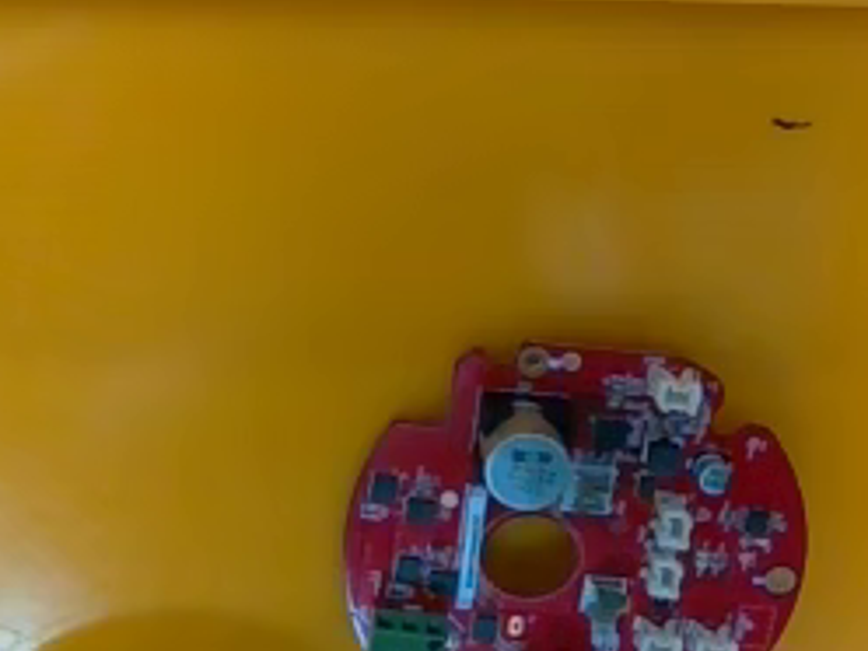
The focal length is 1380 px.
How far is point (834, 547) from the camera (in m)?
0.292
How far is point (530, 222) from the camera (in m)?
0.262
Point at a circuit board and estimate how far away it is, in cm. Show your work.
Location: (659, 551)
Edge pixels: (360, 483), (790, 611)
Span in pixels = √((790 - 360)² + (611 - 483)²) = 449 px
Real span ≈ 9.1 cm
Distance from the camera = focal length · real span / span in pixels = 1380 · 9.1 / 449 = 28.0 cm
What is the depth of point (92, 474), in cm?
27.3
